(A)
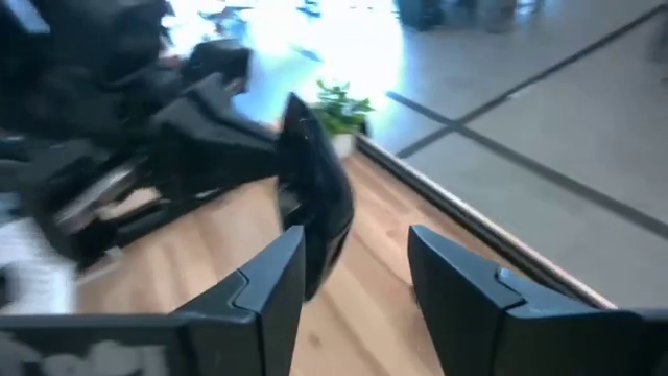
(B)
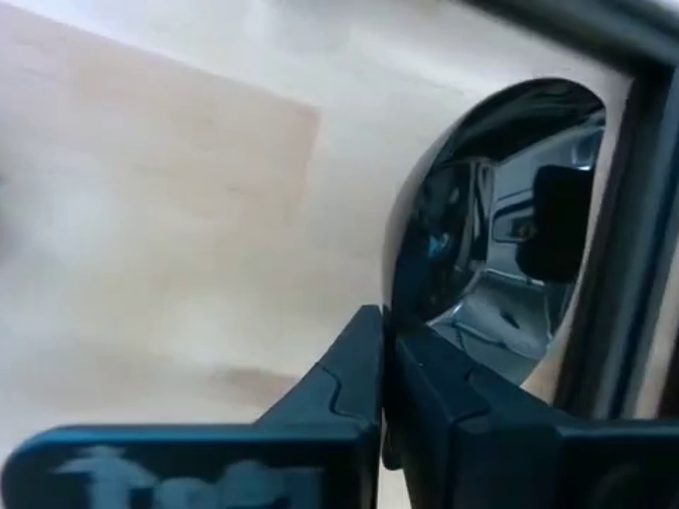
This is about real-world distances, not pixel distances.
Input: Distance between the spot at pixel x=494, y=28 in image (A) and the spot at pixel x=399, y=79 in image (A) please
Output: 3.7 feet.
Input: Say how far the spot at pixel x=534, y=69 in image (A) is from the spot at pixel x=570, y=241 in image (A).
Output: 5.2 feet.
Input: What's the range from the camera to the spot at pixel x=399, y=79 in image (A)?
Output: 8.9 feet.
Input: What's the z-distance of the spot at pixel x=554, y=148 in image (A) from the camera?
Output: 6.1 feet.
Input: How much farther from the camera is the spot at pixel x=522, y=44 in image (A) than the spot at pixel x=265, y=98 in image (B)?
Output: 8.7 feet.
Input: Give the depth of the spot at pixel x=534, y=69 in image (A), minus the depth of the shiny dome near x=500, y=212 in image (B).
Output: 7.7 feet.
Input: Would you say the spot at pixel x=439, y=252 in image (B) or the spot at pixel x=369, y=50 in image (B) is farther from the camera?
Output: The spot at pixel x=369, y=50 in image (B).
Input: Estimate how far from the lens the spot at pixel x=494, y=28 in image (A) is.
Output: 10.0 feet.
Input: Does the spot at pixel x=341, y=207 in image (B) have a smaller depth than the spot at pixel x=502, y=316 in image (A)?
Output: No.
